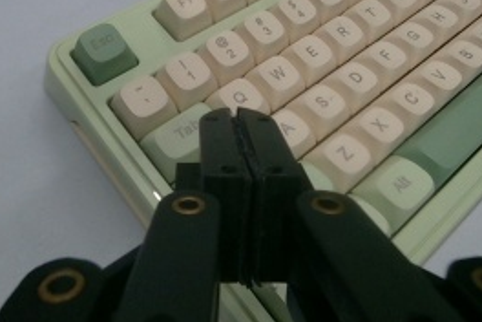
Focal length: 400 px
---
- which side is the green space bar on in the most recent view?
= right
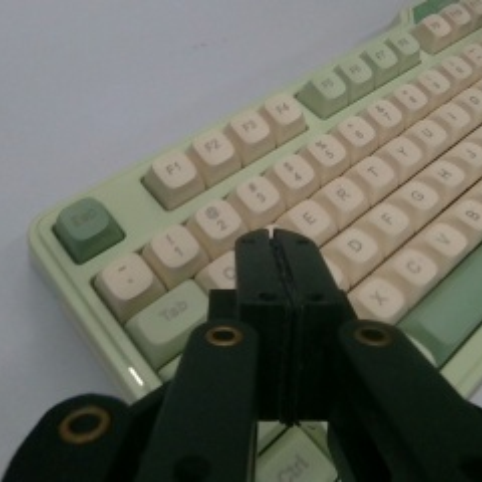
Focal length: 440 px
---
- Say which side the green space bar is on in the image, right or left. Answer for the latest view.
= right
